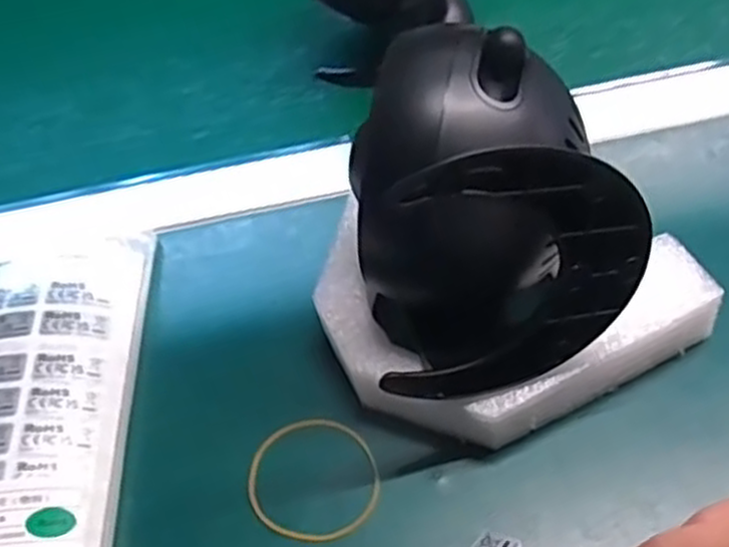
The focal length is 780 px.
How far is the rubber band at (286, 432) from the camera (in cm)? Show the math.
Endpoints: (246, 483), (381, 482)
Real size: about 6.2 cm
Size in the image = sqrt((381 - 246)^2 + (483 - 482)^2) = 135 px
Distance = focal length * real size / size in the image = 780 * 6.2 / 135 = 35.8 cm
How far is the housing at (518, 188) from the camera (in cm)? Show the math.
Endpoints: (470, 24), (470, 395)
Real size: about 14.7 cm
Size in the image = 395 - 24 = 371 px
Distance = focal length * real size / size in the image = 780 * 14.7 / 371 = 30.9 cm
